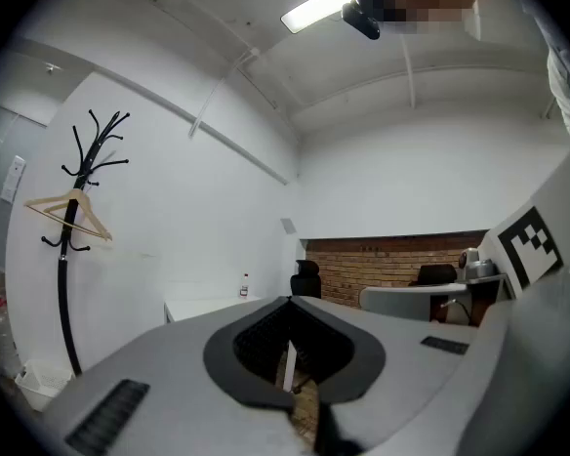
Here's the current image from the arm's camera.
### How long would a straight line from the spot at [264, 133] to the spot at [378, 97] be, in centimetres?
158.7 cm

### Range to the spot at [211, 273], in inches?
44.3 in

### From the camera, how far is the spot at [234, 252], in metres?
1.322 m

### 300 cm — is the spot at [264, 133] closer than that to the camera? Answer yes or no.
Yes

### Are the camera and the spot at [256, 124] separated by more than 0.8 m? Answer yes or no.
Yes

